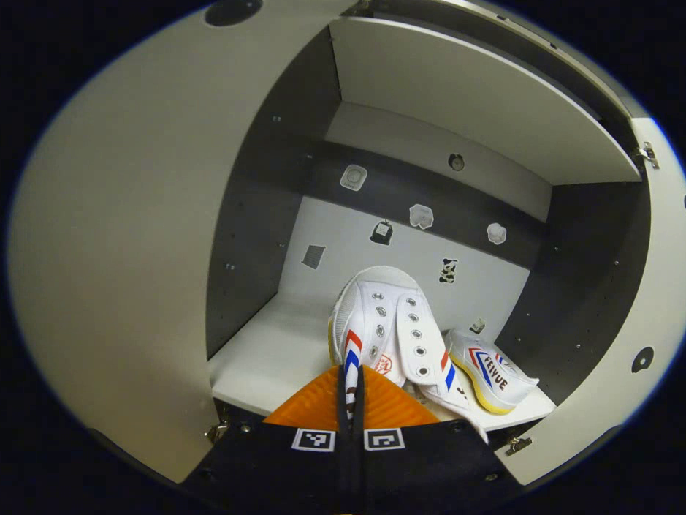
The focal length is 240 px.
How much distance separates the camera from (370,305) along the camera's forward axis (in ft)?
0.602

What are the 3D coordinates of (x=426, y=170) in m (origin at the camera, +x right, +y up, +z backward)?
(0.139, 0.166, -0.350)

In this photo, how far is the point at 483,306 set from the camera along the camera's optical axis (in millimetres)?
406

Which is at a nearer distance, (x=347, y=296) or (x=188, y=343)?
(x=188, y=343)

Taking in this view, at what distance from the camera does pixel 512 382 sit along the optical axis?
0.587 feet

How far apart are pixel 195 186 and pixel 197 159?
17 mm

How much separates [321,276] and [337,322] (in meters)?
0.239

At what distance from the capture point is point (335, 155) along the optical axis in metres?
0.352

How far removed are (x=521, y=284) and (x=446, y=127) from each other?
0.393 m

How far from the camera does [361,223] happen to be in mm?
377

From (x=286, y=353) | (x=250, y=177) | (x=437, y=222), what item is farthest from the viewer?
(x=437, y=222)

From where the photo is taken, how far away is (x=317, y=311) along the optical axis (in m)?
0.416

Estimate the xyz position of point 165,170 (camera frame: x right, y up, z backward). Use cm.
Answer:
(-7.9, 4.4, -7.3)

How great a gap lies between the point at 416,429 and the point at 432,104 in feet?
1.431

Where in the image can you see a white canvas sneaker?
(388, 324)

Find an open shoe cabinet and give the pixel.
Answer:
(439, 90)

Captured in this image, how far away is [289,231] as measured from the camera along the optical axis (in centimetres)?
37.5

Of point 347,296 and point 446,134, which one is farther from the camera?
point 446,134

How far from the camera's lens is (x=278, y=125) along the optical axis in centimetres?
18.4
